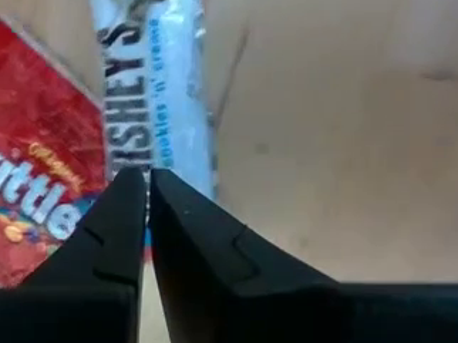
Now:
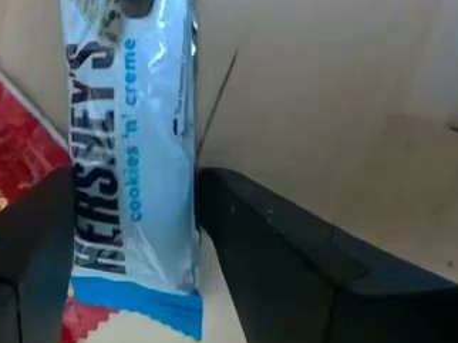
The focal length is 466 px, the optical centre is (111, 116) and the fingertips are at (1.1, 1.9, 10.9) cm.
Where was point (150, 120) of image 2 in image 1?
[173, 82]
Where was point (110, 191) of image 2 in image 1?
[143, 144]
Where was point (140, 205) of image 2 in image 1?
[170, 152]
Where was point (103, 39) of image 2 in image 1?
[130, 20]
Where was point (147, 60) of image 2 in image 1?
[168, 34]
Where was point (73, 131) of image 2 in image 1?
[107, 101]
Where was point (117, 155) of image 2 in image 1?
[148, 113]
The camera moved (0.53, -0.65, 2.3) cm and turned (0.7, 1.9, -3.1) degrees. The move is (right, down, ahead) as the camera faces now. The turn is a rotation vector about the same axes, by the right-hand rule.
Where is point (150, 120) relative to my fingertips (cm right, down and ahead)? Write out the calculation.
Same point in image 1: (173, 82)
Lens distortion: small
Without the rotation = (173, 82) rotated by (-0.7, -1.9, 3.1) degrees = (159, 91)
Parallax in y = 91 - 120 = -29 px
Pixels from centre = 91 - 116 = -25 px
Depth = (focal length * move down - pixels from centre * move ahead) / parallax = (466 * (-0.65) - (-25) * 2.3) / (-29) = (-302.9 - (-57.5)) / (-29) = -245.4 / (-29) = 8.5 cm
Right of the camera = (x - centre x) * depth / focal length = (150 - 111) * 8.5 / 466 = 0.7 cm
Down from the camera = (y - centre y) * depth / focal length = (120 - 116) * 8.5 / 466 = 0.1 cm
From the fingertips = (right, down, depth) - fingertips = (0.7, 0.1, 8.5) - (1.1, 1.9, 10.9) = (-0.4, -1.8, -2.4) cm
Between the fingers? no
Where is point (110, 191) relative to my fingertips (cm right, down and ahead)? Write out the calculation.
Same point in image 1: (143, 144)
Lens distortion: small
Without the rotation = (143, 144) rotated by (-0.7, -1.9, 3.1) degrees = (126, 151)
Parallax in y = 151 - 191 = -40 px
Pixels from centre = 151 - 116 = 35 px
Depth = (focal length * move down - pixels from centre * move ahead) / parallax = (466 * (-0.65) - 35 * 2.3) / (-40) = (-302.9 - 80.5) / (-40) = -383.4 / (-40) = 9.6 cm
Right of the camera = (x - centre x) * depth / focal length = (110 - 111) * 9.6 / 466 = 0.0 cm
Down from the camera = (y - centre y) * depth / focal length = (191 - 116) * 9.6 / 466 = 1.5 cm
From the fingertips = (right, down, depth) - fingertips = (0.0, 1.5, 9.6) - (1.1, 1.9, 10.9) = (-1.1, -0.4, -1.3) cm
Between the fingers? yes
